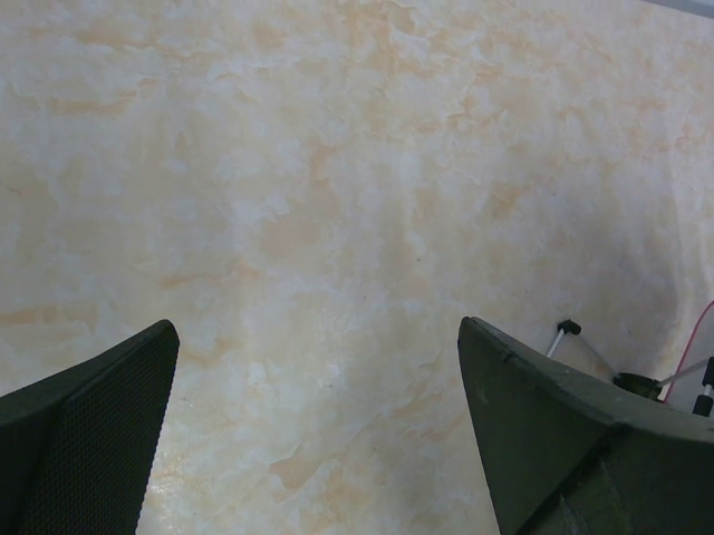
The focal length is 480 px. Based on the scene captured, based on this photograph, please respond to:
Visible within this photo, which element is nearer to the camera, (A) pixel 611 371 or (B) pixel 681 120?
(A) pixel 611 371

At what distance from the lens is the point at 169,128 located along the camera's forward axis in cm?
34.1

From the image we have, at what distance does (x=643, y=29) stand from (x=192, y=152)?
585 millimetres

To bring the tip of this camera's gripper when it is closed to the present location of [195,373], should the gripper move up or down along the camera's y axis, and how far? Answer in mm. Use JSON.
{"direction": "down", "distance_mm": 57}

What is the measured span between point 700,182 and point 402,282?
18.51 inches

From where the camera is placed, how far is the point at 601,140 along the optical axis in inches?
22.15

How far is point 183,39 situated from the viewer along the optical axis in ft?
1.154

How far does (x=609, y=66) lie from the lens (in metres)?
0.582

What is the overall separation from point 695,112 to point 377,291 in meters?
0.534

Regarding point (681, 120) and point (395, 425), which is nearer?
point (395, 425)

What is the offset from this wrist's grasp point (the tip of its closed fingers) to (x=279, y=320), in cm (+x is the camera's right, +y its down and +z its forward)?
(-4.8, 2.1, 21.9)

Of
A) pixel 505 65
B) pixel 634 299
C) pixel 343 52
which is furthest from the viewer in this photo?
pixel 634 299

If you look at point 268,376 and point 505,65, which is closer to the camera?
point 268,376

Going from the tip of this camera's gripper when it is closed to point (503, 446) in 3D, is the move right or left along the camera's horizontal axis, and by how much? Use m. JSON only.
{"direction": "right", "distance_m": 0.046}

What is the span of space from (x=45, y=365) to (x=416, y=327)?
11.21 inches

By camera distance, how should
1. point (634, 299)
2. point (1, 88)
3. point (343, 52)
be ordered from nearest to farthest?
point (1, 88)
point (343, 52)
point (634, 299)

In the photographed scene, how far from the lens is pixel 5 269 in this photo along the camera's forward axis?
0.286 m

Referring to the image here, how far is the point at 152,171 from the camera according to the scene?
1.094 feet

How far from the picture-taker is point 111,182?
1.050 ft

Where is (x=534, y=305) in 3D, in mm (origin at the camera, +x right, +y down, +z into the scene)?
(175, 38, 493)

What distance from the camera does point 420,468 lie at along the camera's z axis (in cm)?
41.5

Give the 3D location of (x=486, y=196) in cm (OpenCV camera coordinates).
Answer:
(12.4, -6.8, 47.6)

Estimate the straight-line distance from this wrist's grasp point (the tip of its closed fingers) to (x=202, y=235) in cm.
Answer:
22.6

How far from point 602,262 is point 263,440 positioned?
16.14 inches

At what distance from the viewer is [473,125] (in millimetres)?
476

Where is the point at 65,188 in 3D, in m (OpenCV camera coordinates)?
(-0.196, -0.053, 0.306)

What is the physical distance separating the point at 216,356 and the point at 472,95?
0.344 m
